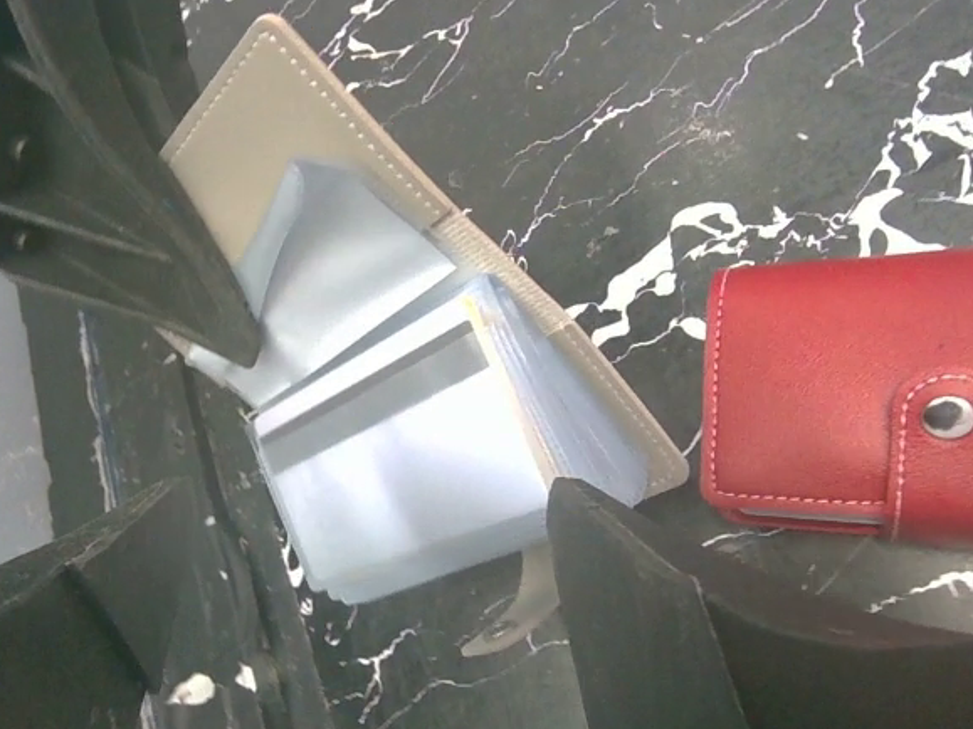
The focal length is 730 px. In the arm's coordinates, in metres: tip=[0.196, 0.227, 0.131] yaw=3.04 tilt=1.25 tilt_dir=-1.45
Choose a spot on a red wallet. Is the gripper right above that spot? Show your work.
Red wallet: pixel (899, 363)
Spot straight below the gripper: (466, 519)
Offset right in the picture ~ 0.099 m
Offset up in the picture ~ 0.031 m
Picture right, in the arm's axes = (cos(yaw), sin(yaw)) = (cos(3.04), sin(3.04)) = (-0.995, 0.101)
Picture up, in the arm's axes = (-sin(yaw), cos(yaw)) = (-0.101, -0.995)
Move = offset right * picture right + offset up * picture up = 0.099 * (-0.995, 0.101) + 0.031 * (-0.101, -0.995) = (-0.102, -0.021) m
Goal = tip + move = (0.196, 0.227) + (-0.102, -0.021) = (0.094, 0.206) m
Distance to move = sqrt((-0.102)**2 + (-0.021)**2) = 0.104 m
Lined up (within 0.02 m)? 0.104 >= 0.02, so no
